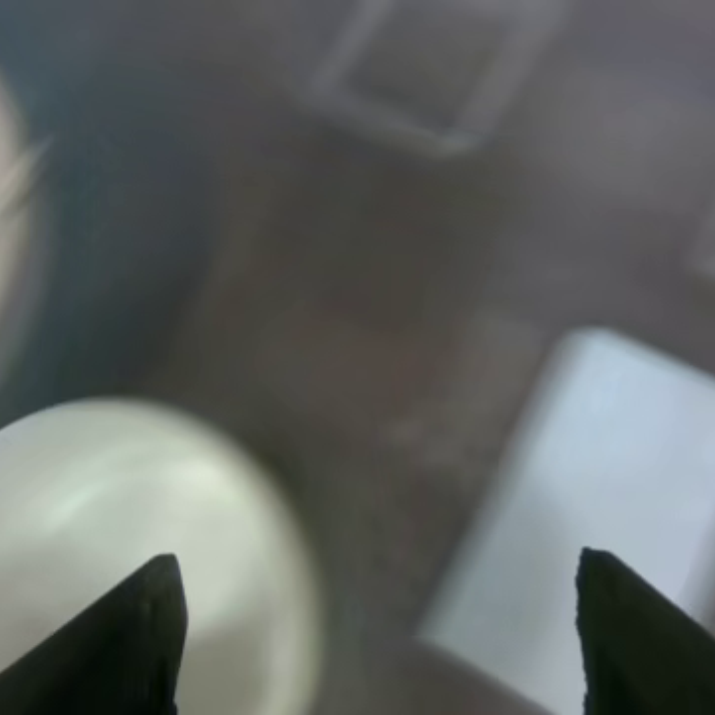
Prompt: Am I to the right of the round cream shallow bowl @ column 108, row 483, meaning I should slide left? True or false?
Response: true

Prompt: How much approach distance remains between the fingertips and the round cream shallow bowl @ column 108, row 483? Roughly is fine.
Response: 10 cm

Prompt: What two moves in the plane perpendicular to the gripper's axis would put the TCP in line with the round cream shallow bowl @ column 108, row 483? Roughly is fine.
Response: left 9 cm, then down 6 cm

